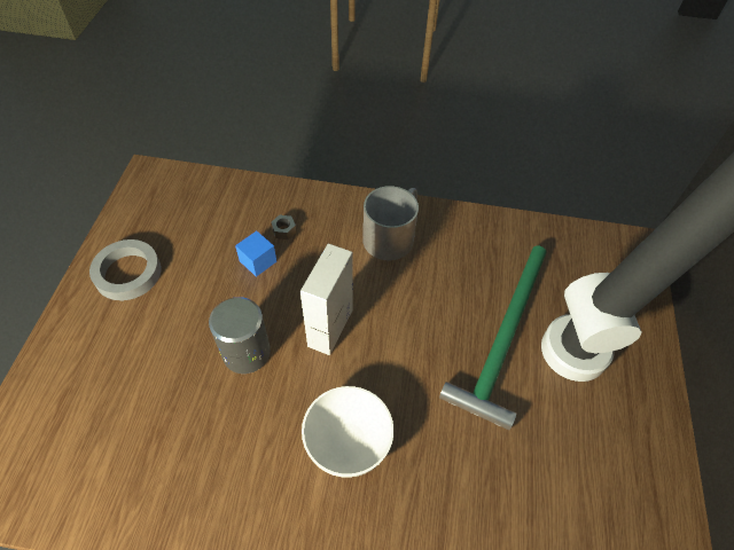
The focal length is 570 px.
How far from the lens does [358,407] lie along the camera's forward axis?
82.7cm

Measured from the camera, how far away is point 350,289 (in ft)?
2.85

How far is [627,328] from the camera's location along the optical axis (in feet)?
2.48

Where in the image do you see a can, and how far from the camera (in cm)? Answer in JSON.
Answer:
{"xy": [240, 335], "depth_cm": 78.4}

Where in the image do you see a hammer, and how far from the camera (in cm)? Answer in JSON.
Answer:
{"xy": [498, 353], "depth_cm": 87.1}

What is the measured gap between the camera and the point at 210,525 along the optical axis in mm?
747

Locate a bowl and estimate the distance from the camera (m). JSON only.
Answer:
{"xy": [348, 431], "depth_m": 0.819}

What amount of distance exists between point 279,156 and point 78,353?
4.529ft

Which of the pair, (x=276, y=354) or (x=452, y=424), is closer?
(x=452, y=424)

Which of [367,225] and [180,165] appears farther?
[180,165]

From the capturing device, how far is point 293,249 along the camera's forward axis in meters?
1.01

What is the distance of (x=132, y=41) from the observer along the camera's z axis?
251.8 centimetres

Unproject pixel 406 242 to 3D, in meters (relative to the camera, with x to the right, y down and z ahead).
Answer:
(0.068, -0.056, 0.971)

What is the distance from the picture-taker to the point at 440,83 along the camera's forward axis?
2407 mm

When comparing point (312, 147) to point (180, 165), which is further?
point (312, 147)

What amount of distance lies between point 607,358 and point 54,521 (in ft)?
2.64

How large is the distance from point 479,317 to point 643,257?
304 mm

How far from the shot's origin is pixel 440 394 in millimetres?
837

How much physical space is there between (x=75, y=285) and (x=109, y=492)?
360 millimetres

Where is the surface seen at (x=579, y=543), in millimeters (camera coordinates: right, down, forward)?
(279, 353, 745)
